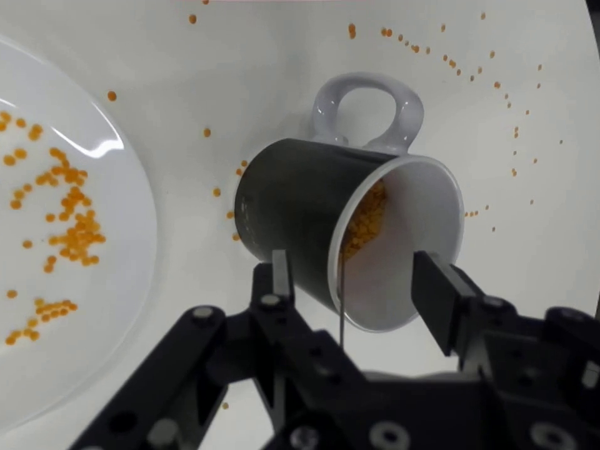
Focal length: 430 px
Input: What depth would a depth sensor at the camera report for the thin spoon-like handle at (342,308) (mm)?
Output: 194 mm
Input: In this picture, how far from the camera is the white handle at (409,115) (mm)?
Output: 206 mm
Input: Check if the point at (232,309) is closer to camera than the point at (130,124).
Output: no
